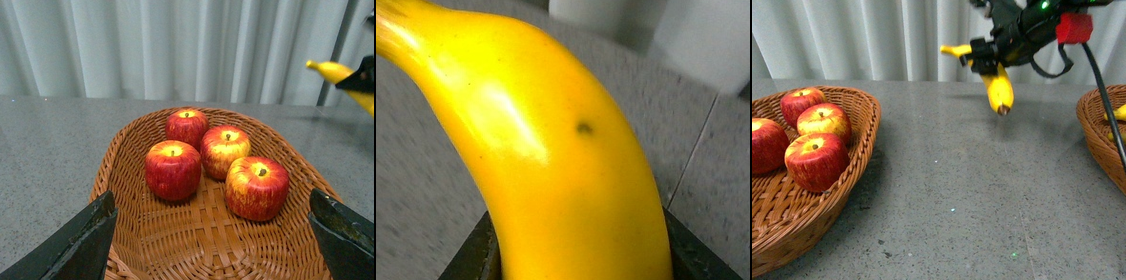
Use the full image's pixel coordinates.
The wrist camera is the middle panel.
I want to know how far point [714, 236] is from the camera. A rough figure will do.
Looks like 22 cm.
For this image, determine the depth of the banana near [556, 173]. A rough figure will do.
The banana near [556, 173] sits about 7 cm away.
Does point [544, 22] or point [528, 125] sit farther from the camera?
The farther one is point [544, 22].
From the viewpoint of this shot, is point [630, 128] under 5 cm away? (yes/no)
no
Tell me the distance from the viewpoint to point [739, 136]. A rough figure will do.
25 cm.
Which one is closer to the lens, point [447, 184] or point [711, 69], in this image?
It looks like point [447, 184] is nearer.
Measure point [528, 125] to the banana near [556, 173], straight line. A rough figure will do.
I get 1 cm.
